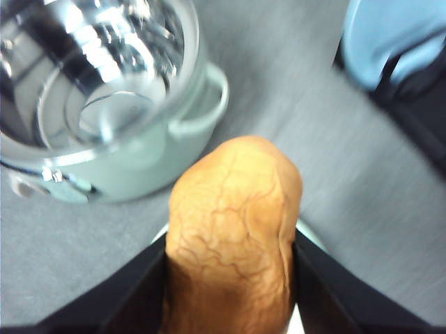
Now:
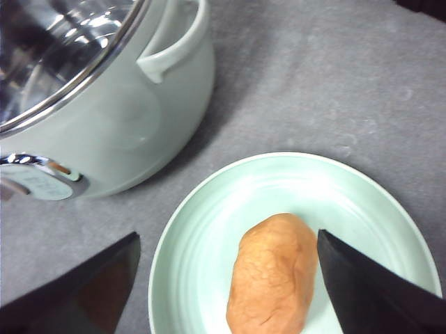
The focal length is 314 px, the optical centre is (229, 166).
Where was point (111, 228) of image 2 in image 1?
[104, 224]
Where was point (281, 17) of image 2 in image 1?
[278, 79]
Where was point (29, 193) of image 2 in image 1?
[48, 193]
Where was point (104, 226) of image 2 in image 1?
[98, 221]
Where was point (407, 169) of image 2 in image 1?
[338, 234]
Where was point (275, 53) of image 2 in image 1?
[267, 110]
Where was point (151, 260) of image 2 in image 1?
hidden
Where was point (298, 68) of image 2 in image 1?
[282, 130]
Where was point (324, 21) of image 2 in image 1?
[310, 95]
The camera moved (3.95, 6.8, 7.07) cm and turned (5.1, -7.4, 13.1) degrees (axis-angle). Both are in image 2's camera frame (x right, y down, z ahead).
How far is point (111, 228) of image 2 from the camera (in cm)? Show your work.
Same point in image 1: (104, 224)
Lens distortion: small
Corrected for the turn = (104, 224) rotated by (-5.1, 7.4, -13.1) degrees = (165, 273)
Shift in x = 165 - 111 = 54 px
Pixels from centre = 165 - 229 = -64 px
Depth = (focal length · move right - pixels from centre · move ahead) / shift = (314 · 3.95 - (-64) · 7.07) / 54 = (1240.3 - (-452.48)) / 54 = 1692.78 / 54 = 31.3 cm
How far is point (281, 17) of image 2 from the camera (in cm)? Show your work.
Same point in image 1: (278, 79)
Lens distortion: small
Corrected for the turn = (278, 79) rotated by (-5.1, 7.4, -13.1) degrees = (301, 93)
Shift in y = 93 - 17 = 76 px
Pixels from centre = 93 - 166 = -73 px
Depth = (focal length · move down - pixels from centre · move ahead) / shift = (314 · 6.8 - (-73) · 7.07) / 76 = (2135.2 - (-516.11)) / 76 = 2651.31 / 76 = 34.9 cm
